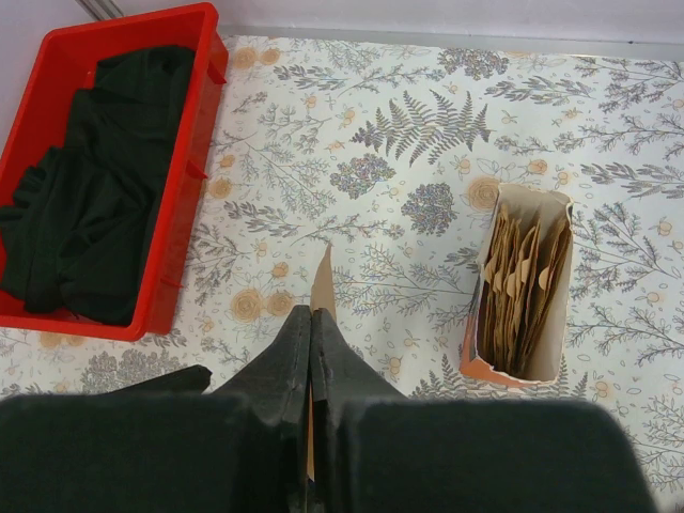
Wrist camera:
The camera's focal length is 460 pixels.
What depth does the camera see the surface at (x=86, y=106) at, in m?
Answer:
roughly 0.635m
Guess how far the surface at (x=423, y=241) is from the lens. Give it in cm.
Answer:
roughly 49.5cm
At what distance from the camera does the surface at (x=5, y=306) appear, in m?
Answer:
roughly 0.572m
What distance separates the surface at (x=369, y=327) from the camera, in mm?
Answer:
roughly 481mm
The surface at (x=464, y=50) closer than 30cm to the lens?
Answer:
nope
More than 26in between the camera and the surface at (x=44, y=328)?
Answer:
nope
